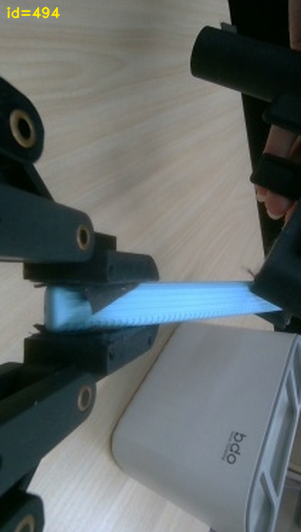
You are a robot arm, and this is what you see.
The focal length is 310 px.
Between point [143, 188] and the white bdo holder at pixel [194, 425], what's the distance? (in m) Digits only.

0.188

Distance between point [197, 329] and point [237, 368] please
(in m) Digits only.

0.061

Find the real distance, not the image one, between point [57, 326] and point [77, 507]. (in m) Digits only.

0.213

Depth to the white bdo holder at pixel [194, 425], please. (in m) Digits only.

0.215

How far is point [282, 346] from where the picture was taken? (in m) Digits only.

0.241

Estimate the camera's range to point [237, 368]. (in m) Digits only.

0.240

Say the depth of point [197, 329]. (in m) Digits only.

0.292

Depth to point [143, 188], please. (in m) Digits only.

0.261

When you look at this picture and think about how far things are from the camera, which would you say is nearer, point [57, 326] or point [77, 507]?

point [57, 326]

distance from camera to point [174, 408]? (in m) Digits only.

0.232

